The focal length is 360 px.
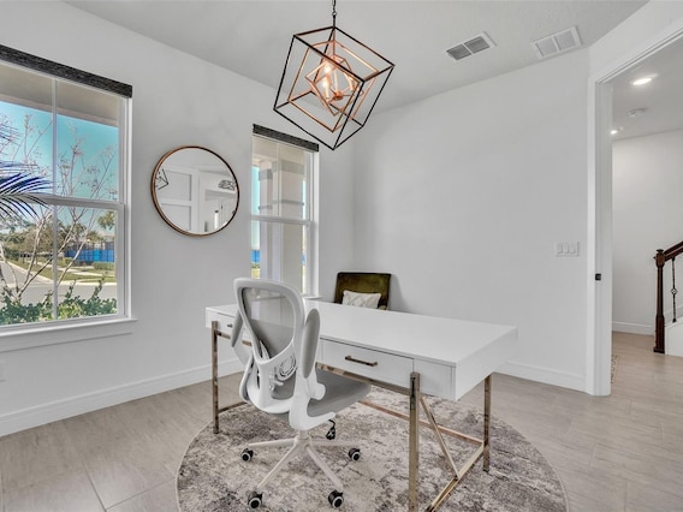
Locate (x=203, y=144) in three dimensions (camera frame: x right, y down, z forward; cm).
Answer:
(-119, -96, 308)

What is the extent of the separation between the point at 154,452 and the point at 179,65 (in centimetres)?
282

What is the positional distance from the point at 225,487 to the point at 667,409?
298 centimetres

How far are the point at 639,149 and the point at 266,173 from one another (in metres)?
5.03

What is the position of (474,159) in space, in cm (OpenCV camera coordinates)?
(127, -93, 348)

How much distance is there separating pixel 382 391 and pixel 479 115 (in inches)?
105

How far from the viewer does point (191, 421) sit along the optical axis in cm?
235

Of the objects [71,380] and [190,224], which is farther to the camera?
[190,224]

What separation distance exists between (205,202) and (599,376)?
346 centimetres

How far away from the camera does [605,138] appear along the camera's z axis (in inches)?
111

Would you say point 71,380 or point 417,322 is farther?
point 71,380

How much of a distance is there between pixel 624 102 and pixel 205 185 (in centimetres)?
440

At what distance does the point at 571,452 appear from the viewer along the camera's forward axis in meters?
2.01

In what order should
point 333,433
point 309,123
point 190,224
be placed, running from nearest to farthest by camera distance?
point 333,433 < point 190,224 < point 309,123

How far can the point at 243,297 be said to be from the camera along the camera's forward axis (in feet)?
5.20

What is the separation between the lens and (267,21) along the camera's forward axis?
254 centimetres

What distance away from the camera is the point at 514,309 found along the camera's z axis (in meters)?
3.27

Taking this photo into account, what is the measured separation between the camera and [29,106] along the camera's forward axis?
2284mm

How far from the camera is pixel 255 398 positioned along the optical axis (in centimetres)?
160

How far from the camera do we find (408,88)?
11.7 feet

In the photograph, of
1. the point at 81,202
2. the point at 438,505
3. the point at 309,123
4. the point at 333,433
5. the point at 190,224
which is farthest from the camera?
the point at 309,123

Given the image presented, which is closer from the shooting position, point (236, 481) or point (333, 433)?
point (236, 481)

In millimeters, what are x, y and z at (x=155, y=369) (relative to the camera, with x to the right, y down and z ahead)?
(-1451, 886, 2789)
